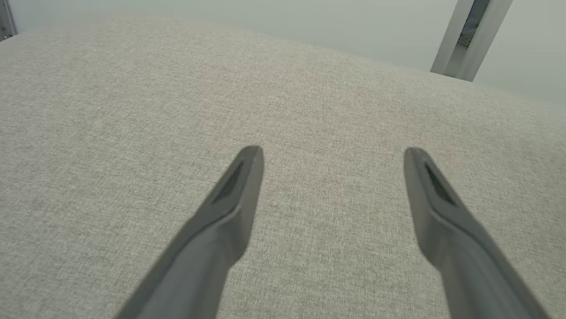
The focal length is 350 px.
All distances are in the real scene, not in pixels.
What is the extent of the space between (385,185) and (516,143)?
164 mm

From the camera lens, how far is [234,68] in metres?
0.35

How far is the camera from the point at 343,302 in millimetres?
185

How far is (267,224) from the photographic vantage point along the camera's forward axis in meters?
0.21

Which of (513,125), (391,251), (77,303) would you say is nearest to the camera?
(77,303)

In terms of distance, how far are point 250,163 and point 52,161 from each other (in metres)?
0.20

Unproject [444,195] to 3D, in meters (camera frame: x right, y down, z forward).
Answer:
(0.042, 0.009, 0.087)

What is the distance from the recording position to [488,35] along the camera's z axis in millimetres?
659

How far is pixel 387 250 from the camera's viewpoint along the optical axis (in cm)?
20.8

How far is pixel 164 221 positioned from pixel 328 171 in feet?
0.37

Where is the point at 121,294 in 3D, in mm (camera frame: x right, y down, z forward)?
(-79, 66, 182)

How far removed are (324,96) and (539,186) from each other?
199mm

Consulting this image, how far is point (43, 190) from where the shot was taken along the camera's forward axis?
221 mm

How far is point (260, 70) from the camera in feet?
1.18

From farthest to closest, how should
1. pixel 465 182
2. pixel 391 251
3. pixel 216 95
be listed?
pixel 216 95
pixel 465 182
pixel 391 251

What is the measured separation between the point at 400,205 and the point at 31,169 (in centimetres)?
23.8

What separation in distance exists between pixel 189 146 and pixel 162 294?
0.652 ft

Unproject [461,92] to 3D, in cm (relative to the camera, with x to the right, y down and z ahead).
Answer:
(21.2, -8.0, 39.2)

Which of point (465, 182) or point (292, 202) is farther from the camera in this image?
point (465, 182)

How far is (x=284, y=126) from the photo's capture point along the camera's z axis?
0.29 meters

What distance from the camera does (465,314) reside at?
0.07m

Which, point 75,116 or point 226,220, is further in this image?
point 75,116

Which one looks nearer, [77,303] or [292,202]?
[77,303]
